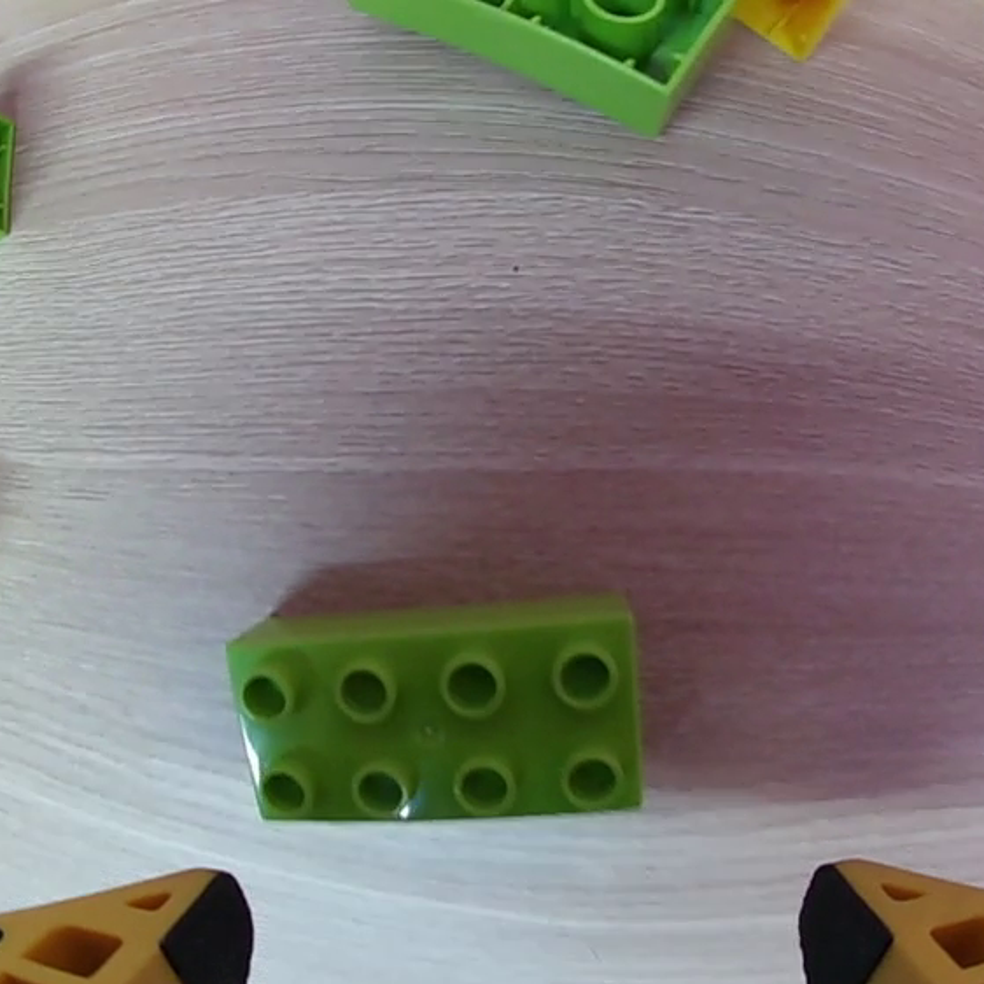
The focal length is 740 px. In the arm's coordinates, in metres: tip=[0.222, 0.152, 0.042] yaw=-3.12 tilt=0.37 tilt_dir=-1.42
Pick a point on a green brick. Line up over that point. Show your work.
Green brick: pixel (480, 711)
Going straight down, the gripper lands at: (539, 797)
Offset right in the image: about -0.007 m
Offset up in the image: about 0.025 m
Image right, in the arm's axes = (cos(yaw), sin(yaw)) = (cos(-3.12), sin(-3.12)) = (-1.000, -0.022)
Image up, in the arm's axes = (-sin(yaw), cos(yaw)) = (0.022, -1.000)
Move = offset right * image right + offset up * image up = -0.007 * (-1.000, -0.022) + 0.025 * (0.022, -1.000) = (0.008, -0.025) m
New position = tip + move = (0.222, 0.152) + (0.008, -0.025) = (0.230, 0.127) m
Distance to move = sqrt(0.008^2 + (-0.025)^2) = 0.026 m
Lined up before the move (within 0.02 m)? 0.026 >= 0.02, so no
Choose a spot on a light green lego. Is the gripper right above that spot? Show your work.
Light green lego: pixel (625, 56)
Going straight down, the gripper lands at: (539, 797)
Offset right in the image: about 0.016 m
Offset up in the image: about 0.124 m
Image right, in the arm's axes = (cos(yaw), sin(yaw)) = (cos(-3.12), sin(-3.12)) = (-1.000, -0.022)
Image up, in the arm's axes = (-sin(yaw), cos(yaw)) = (0.022, -1.000)
Move = offset right * image right + offset up * image up = 0.016 * (-1.000, -0.022) + 0.124 * (0.022, -1.000) = (-0.013, -0.124) m
New position = tip + move = (0.222, 0.152) + (-0.013, -0.124) = (0.209, 0.028) m
Distance to move = sqrt((-0.013)^2 + (-0.124)^2) = 0.125 m
Lined up (within 0.02 m)? 0.125 >= 0.02, so no
